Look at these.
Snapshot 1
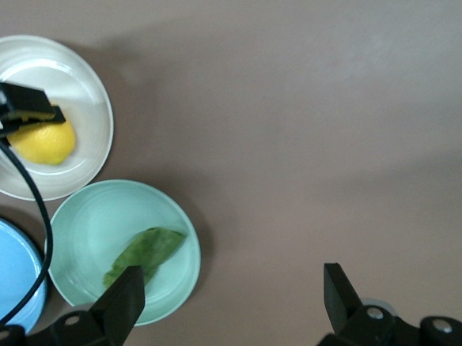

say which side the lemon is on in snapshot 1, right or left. left
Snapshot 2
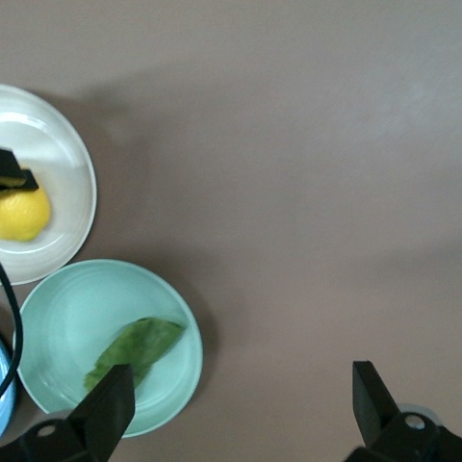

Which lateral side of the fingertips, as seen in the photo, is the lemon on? left
